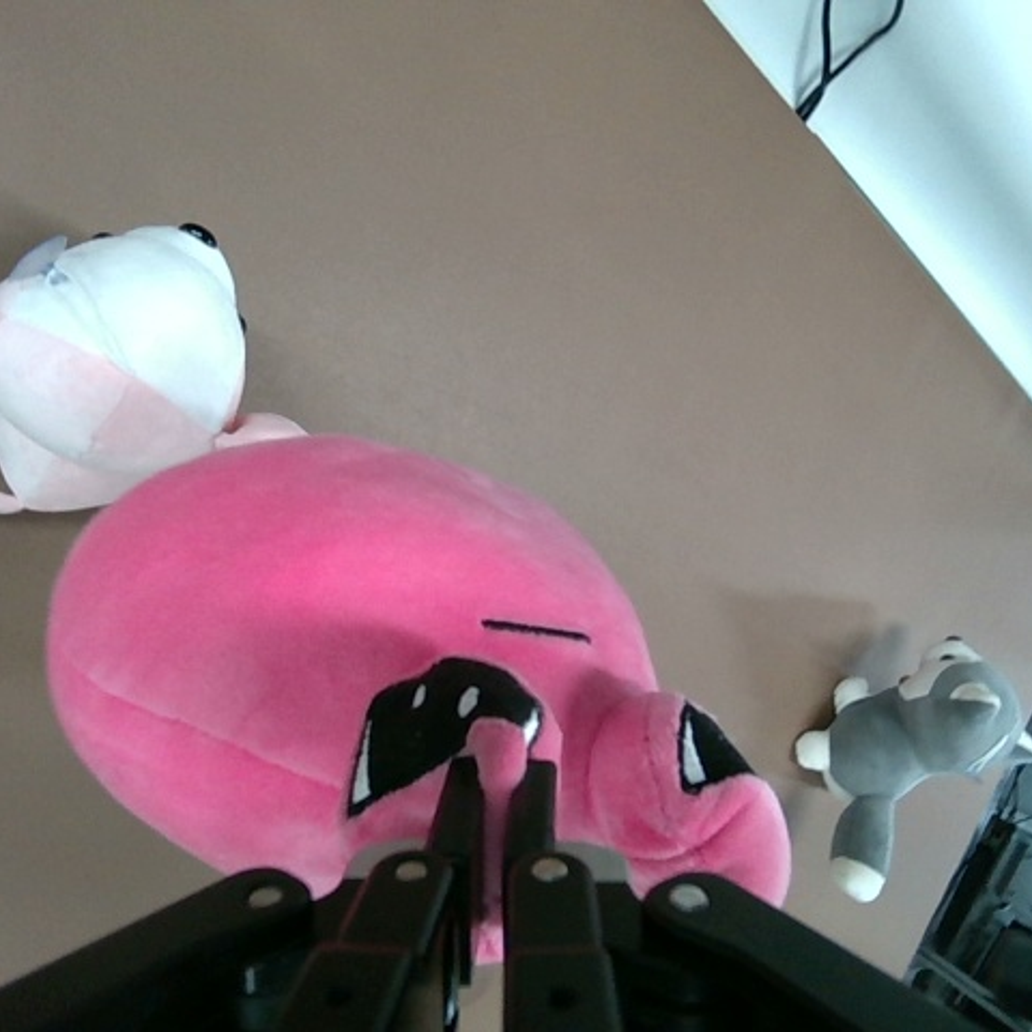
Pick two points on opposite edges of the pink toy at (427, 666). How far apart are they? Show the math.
Physical size ≈ 14.9 cm
Opposite edges: (47, 660), (651, 671)
Apparent size = sqrt((651 - 47)^2 + (671 - 660)^2) = 604 px
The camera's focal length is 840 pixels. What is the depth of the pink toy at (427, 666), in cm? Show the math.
Distance from the camera = focal length * physical size / apparent size = 840 * 14.9 / 604 = 20.7 cm
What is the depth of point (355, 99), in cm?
50.1
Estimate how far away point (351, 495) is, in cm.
21.4
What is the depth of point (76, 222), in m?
0.44
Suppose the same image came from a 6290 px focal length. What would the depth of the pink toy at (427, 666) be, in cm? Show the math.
Distance from the camera = focal length * physical size / apparent size = 6290 * 14.9 / 604 = 155.2 cm
